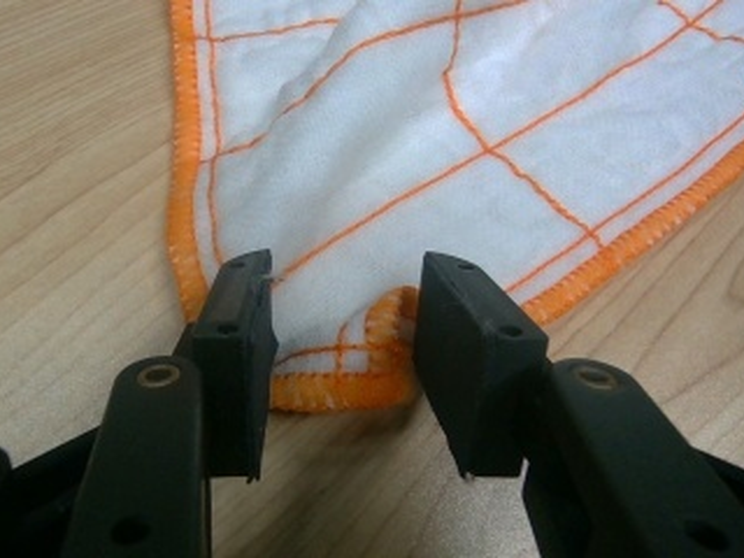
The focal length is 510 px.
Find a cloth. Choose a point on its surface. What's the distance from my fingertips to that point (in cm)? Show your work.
Where the fingertips would meet: pixel (343, 312), depth ~ 11.4 cm
Cloth: pixel (459, 115), depth ~ 14.3 cm
Forward = object depth - fingertip depth = 14.3 - 11.4 = 2.9 cm
Right of the fingertips ~ 3.6 cm
Down from the fingertips ~ -5.4 cm
Total distance = sqrt(forward**2 + right**2 + down**2) = sqrt(2.9**2 + 3.6**2 + (-5.4)**2) = 7.1 cm
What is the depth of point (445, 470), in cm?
10.2
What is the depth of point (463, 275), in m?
0.09
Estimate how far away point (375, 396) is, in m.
0.10
